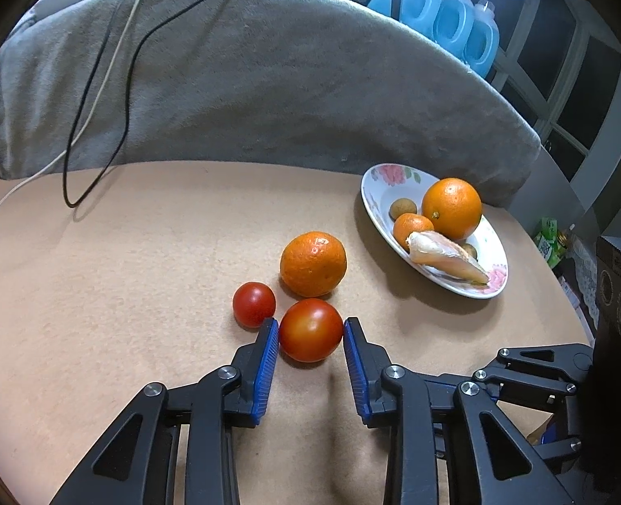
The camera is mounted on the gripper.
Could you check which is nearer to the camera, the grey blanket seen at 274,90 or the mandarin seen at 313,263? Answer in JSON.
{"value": "mandarin"}
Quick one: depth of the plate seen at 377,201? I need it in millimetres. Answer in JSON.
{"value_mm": 229}
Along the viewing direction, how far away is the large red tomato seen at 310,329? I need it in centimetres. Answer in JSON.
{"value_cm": 11.5}
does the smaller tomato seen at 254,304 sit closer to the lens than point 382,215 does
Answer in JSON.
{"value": true}
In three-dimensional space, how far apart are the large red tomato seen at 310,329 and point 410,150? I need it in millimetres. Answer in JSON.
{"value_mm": 259}
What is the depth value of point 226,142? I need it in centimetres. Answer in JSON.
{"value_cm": 22.3}
